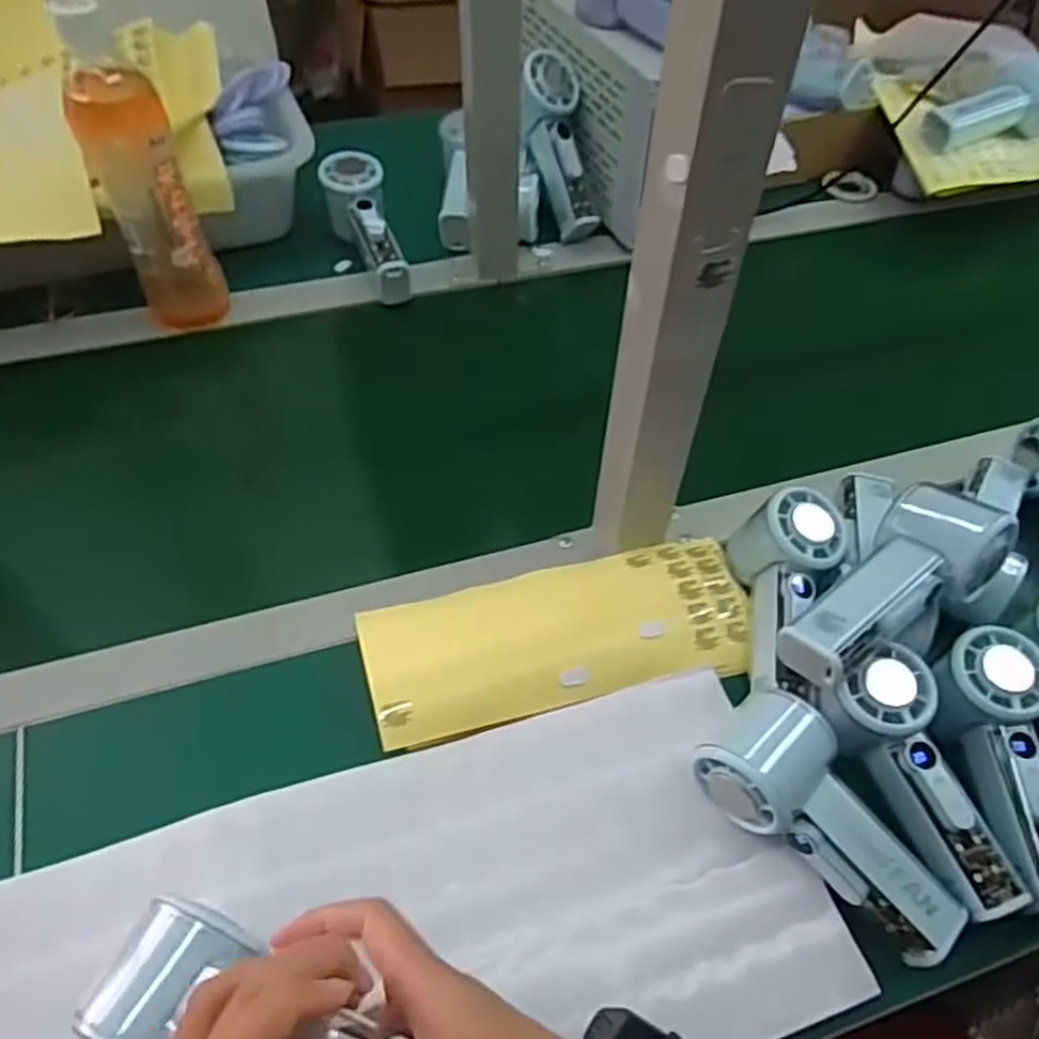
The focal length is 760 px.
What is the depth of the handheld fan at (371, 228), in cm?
69.1
